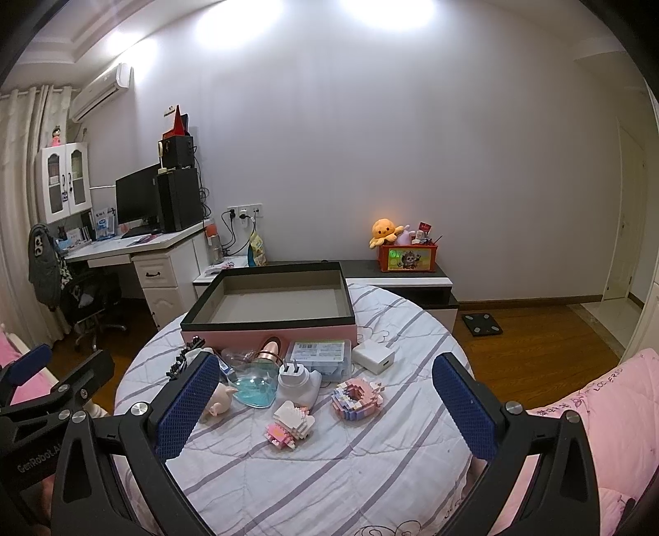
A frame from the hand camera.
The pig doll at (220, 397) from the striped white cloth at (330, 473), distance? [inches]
5.9in
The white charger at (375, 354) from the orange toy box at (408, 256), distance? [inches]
44.9in
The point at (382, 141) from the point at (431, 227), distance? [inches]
24.4in
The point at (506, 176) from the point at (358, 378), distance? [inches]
70.0in
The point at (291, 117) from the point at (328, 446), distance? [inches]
63.0in
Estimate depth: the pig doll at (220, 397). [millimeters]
258mm
